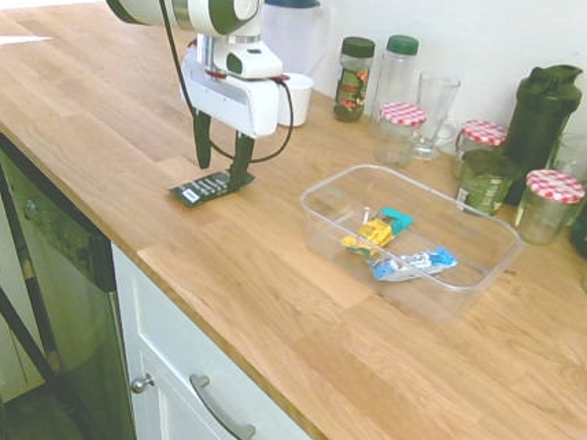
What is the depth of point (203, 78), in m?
0.79
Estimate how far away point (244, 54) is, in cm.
70.5
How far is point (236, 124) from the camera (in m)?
0.76
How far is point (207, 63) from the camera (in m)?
0.73
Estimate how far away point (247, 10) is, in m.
0.64
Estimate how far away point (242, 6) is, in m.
0.63
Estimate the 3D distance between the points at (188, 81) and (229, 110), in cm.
10.9
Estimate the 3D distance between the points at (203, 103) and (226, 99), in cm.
6.1
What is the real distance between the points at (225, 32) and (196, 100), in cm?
19.1
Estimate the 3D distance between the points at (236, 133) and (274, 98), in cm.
8.3
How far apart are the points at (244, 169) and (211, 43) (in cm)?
18.4
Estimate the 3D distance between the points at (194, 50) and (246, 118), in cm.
16.6
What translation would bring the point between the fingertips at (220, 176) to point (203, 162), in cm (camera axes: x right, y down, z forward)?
-2.9, -2.5, 1.6
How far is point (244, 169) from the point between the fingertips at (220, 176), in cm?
6.2
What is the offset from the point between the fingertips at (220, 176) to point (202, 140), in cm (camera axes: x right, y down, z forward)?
-2.7, -5.6, -0.6
